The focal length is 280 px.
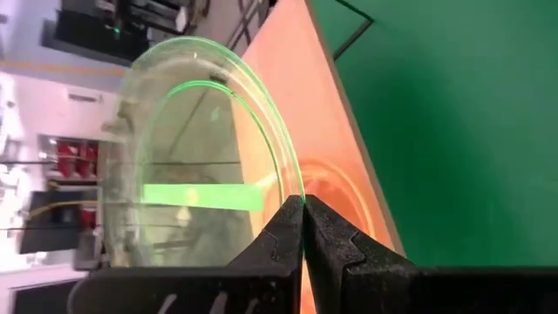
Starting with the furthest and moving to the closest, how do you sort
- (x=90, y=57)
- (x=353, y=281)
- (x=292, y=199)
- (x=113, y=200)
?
1. (x=90, y=57)
2. (x=113, y=200)
3. (x=292, y=199)
4. (x=353, y=281)

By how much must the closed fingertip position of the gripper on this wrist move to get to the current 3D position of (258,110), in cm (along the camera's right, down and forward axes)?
(-2.0, -4.1, 1.6)

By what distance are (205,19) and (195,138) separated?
3.40 metres

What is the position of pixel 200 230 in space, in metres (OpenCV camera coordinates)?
(-0.043, 0.038, 0.150)

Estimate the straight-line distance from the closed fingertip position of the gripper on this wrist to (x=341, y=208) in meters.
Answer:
0.15

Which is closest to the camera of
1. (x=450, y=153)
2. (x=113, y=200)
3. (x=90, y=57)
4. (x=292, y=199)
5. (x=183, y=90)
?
(x=292, y=199)

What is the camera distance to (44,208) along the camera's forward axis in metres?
2.96

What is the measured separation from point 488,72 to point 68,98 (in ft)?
15.49

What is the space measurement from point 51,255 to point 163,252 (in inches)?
155.57

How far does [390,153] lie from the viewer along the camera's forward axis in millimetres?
382

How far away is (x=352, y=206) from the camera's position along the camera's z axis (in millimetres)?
240

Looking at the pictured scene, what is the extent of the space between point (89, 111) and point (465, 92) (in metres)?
4.68

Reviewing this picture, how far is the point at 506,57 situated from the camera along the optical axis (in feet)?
0.90

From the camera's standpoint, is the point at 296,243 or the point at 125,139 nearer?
the point at 296,243

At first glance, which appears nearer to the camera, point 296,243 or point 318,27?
point 296,243

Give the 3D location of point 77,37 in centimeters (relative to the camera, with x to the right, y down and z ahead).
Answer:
(-247.6, -147.5, 338.4)

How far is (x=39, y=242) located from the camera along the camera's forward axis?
2899 mm

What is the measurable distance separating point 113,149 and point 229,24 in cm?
268.1

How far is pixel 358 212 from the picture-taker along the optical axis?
23.4 centimetres

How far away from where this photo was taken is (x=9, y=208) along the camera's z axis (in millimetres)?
3003

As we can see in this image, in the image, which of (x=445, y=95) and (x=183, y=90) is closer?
(x=183, y=90)

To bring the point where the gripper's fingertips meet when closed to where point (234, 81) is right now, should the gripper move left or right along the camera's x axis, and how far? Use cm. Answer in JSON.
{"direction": "left", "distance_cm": 3.2}

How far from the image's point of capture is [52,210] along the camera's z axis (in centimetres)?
299.3

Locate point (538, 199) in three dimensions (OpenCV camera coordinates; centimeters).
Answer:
(23.3, 3.6, 25.2)

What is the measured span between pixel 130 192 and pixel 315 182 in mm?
166

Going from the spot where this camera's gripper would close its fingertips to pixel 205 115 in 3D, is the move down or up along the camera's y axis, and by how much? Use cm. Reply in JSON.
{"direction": "up", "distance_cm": 4.2}

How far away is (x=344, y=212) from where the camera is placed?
0.24 m
